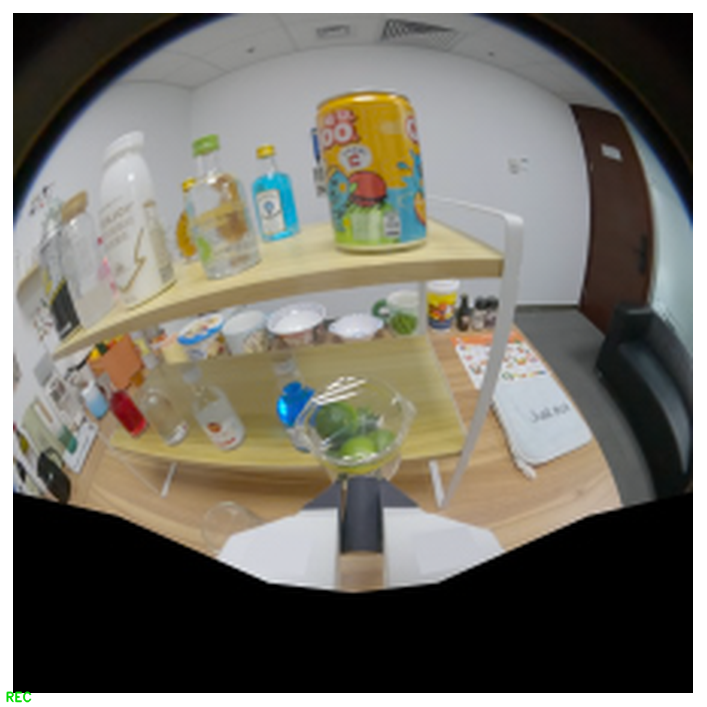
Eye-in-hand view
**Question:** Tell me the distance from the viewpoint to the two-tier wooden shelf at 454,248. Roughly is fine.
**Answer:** About 13 cm.

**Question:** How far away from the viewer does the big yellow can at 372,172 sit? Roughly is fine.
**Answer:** About 10 cm.

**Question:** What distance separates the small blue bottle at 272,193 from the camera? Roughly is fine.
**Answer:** About 19 cm.

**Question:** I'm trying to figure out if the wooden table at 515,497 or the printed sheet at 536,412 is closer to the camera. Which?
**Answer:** The wooden table.

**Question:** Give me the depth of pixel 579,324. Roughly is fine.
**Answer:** About 187 cm.

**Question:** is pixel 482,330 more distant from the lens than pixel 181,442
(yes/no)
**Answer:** Yes.

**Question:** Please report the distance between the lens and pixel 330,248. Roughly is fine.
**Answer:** About 16 cm.

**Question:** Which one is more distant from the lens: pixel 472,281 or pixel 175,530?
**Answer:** Pixel 472,281.

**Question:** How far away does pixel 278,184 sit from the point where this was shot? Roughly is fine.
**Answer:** About 19 cm.

